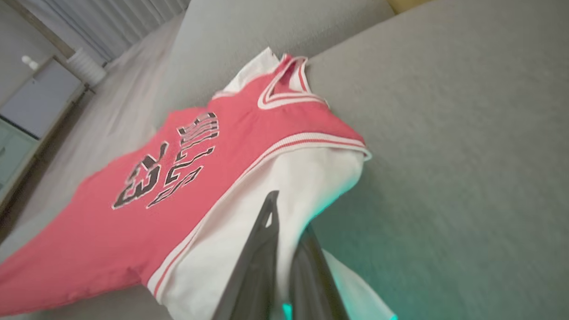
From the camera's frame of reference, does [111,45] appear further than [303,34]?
Yes

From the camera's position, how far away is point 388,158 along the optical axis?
0.165 metres

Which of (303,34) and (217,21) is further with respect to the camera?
(217,21)

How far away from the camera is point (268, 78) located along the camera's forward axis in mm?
278

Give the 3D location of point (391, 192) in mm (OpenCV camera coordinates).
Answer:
(70, 21, 150)

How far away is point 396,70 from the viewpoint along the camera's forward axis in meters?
0.220

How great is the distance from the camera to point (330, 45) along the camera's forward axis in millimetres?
440

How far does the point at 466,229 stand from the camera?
12.3cm

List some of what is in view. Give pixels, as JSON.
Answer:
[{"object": "jersey", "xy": [144, 225]}, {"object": "pale cabinet", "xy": [19, 132]}]

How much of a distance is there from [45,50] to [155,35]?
3.918 ft

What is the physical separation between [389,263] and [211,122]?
0.779ft

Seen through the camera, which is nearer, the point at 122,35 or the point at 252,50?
the point at 252,50

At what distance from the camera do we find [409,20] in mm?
271

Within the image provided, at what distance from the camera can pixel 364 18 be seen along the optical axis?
16.89 inches

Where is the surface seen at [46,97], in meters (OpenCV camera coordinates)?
(-2.213, -0.588, 2.044)

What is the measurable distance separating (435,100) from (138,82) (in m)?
2.452

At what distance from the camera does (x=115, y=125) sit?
1.672 metres

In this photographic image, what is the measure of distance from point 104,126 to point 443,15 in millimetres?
2199
